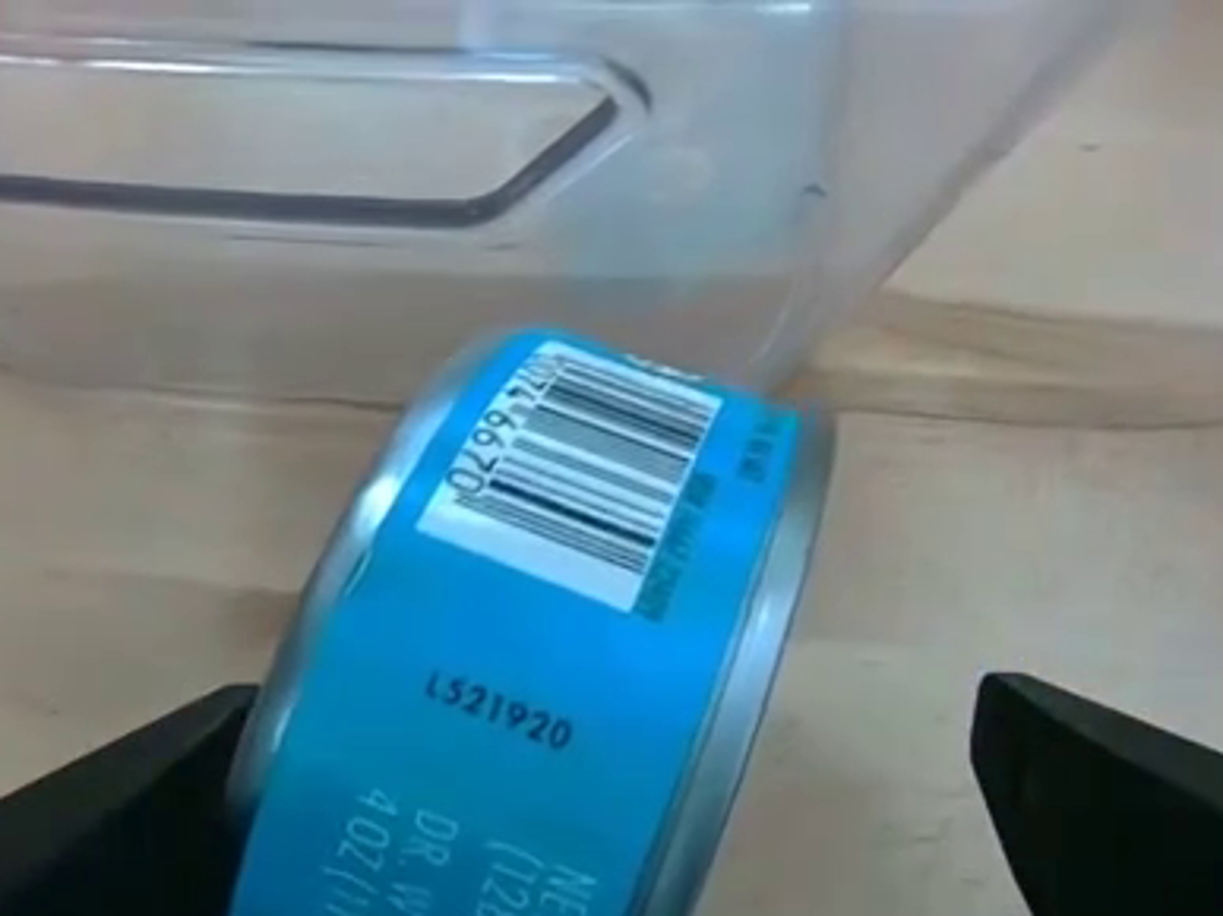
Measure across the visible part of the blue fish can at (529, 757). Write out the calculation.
Physical size ~ 3.4 cm
Edge pixels: (273, 672), (725, 823)
Apparent size = sqrt((725 - 273)**2 + (823 - 672)**2) = 477 px
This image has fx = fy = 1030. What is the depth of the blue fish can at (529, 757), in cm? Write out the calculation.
Distance from the camera = focal length * physical size / apparent size = 1030 * 3.4 / 477 = 7.3 cm
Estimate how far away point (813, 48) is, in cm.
17.7
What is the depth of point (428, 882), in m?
0.072
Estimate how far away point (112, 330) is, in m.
0.169
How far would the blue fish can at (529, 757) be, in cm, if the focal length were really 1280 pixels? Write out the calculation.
Distance from the camera = focal length * physical size / apparent size = 1280 * 3.4 / 477 = 9.1 cm
